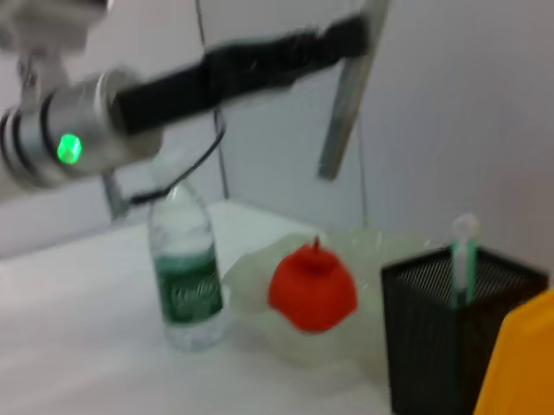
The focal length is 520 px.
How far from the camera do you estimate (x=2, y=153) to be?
0.380 m

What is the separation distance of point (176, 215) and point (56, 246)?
501mm

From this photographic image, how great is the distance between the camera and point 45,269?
2.539 ft

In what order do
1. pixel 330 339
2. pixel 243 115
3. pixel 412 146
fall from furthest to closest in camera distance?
pixel 243 115 > pixel 412 146 > pixel 330 339

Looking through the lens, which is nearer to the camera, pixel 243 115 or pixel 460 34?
pixel 460 34

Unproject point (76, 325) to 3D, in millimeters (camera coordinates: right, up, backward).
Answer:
(-227, -129, -583)

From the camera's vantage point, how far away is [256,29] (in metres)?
0.800

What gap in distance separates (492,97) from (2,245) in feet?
2.483

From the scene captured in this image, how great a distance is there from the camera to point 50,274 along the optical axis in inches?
29.54

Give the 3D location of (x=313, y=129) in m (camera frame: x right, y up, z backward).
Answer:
(0.044, 0.113, -0.742)

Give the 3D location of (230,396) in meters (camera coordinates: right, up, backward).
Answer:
(-0.042, -0.150, -0.422)

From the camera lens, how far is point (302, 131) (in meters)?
0.768

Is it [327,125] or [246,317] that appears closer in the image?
[246,317]

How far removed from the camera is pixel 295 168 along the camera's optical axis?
0.808m

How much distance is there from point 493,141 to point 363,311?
0.694ft

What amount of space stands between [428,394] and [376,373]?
103 millimetres

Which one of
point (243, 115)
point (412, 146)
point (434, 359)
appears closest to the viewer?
point (434, 359)

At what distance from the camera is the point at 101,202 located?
91.9cm

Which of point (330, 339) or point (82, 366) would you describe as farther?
point (82, 366)

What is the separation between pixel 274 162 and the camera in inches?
33.64

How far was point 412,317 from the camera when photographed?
0.326 metres

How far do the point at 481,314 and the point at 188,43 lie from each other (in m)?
0.788

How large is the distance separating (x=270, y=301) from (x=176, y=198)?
0.138m
